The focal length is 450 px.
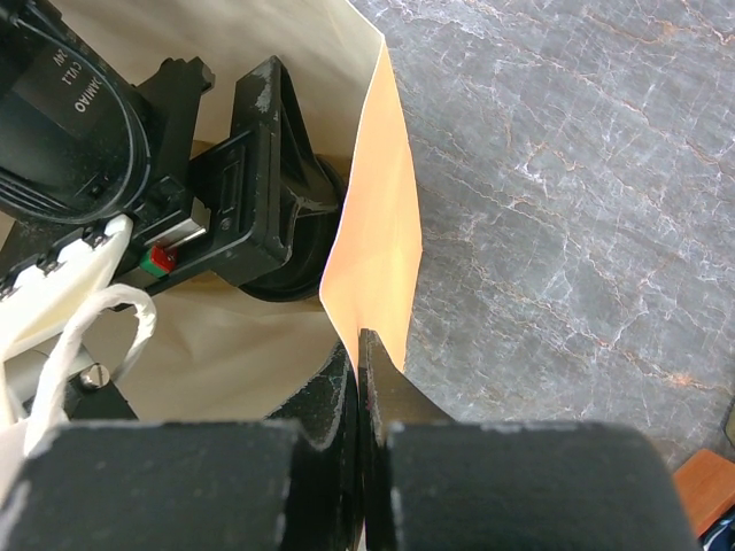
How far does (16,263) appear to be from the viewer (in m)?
0.15

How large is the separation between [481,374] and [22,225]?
1.030 feet

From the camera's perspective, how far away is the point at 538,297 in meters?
0.36

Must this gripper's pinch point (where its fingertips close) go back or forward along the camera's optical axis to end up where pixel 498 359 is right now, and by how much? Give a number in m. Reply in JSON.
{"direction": "forward", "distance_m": 0.214}

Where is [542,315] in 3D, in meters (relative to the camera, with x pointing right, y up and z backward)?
(0.144, -0.031, -0.363)

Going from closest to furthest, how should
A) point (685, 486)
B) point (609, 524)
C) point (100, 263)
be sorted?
point (609, 524) → point (100, 263) → point (685, 486)

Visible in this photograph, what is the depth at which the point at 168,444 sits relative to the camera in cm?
3.3

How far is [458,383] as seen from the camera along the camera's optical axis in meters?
0.36

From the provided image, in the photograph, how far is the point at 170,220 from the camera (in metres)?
0.13

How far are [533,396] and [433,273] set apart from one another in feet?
0.42

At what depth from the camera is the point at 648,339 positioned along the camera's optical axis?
362 millimetres

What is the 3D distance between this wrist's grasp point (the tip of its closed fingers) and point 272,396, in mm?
179

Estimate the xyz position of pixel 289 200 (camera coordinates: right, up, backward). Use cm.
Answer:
(-2.8, 2.9, -16.9)

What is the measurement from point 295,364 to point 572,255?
0.24m

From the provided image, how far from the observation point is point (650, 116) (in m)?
0.36

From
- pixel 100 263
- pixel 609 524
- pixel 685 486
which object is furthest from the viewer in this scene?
pixel 685 486

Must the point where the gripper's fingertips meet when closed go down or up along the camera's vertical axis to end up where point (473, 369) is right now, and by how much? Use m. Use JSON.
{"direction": "down", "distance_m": 0.054}

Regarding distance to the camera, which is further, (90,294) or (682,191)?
(682,191)

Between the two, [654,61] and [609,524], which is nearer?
[609,524]

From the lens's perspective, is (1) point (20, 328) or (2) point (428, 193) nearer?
(1) point (20, 328)

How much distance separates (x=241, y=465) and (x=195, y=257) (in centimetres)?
11.6

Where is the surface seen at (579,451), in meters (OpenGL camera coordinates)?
(0.015, -0.013, -0.032)

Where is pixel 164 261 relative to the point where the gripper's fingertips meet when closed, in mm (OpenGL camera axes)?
(-58, 25, 15)

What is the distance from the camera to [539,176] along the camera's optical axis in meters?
0.36

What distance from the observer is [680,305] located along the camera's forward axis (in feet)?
1.19

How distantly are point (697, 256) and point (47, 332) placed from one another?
43.3 cm

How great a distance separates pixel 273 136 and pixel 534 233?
0.27 meters
